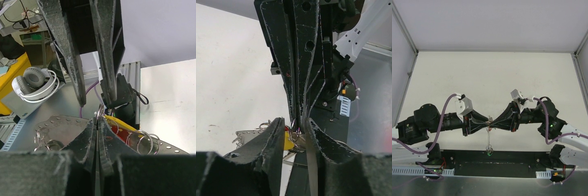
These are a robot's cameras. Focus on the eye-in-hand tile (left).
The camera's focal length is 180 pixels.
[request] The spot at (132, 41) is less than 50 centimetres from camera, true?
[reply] no
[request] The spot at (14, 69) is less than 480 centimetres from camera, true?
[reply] yes
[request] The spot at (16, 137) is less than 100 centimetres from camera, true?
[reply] yes
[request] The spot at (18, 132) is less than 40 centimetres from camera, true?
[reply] no
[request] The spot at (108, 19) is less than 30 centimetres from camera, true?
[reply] yes
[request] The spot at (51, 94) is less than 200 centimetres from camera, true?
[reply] yes
